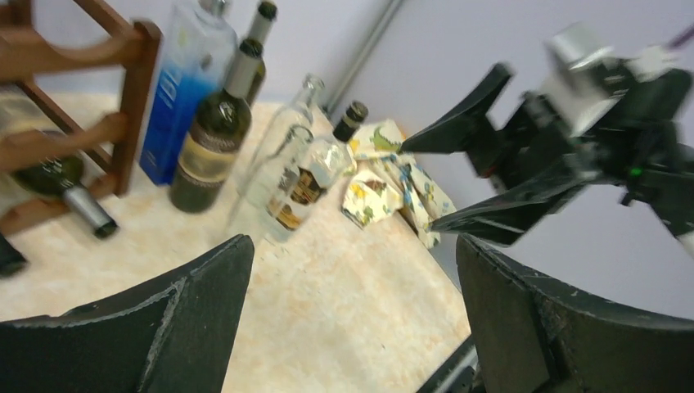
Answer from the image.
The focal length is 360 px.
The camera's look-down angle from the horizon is 36°.
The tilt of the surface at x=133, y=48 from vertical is 1°.
